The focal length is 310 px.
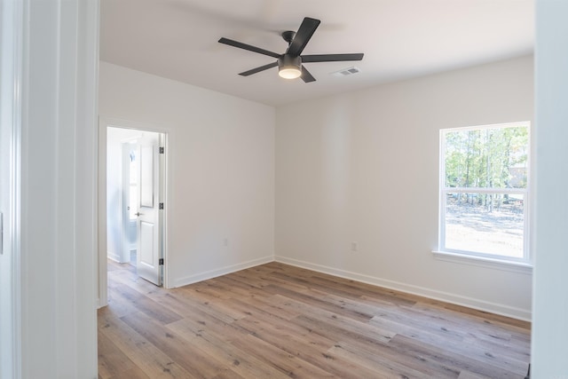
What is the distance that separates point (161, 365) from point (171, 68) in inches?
121

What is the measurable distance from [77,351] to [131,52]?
3255 millimetres

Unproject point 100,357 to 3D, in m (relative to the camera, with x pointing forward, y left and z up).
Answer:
(2.46, 1.48, -1.35)

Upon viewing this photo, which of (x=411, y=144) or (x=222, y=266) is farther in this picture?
(x=222, y=266)

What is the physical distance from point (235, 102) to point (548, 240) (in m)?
4.88

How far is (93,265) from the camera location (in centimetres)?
72

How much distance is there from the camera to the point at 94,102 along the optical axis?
0.70 metres

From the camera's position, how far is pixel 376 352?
2.56 meters

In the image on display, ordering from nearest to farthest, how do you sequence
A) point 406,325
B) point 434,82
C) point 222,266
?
point 406,325 < point 434,82 < point 222,266

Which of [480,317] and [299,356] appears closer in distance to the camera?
[299,356]

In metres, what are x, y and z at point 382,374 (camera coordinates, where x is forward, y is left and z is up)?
(2.28, -0.74, -1.37)

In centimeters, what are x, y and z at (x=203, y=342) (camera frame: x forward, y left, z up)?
(272, 71, -136)

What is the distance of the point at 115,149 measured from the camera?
5.55 metres

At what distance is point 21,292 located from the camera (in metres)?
0.66

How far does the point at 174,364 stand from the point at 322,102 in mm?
3908

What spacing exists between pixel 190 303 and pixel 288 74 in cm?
275

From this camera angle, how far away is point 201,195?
14.5 ft

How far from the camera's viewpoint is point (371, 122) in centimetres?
427

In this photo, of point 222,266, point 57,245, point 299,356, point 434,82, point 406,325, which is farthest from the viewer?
point 222,266

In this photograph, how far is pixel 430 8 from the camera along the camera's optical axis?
91.7 inches

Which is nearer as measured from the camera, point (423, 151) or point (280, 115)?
point (423, 151)

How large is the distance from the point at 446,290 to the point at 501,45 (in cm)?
269

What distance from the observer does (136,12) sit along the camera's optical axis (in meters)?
2.41
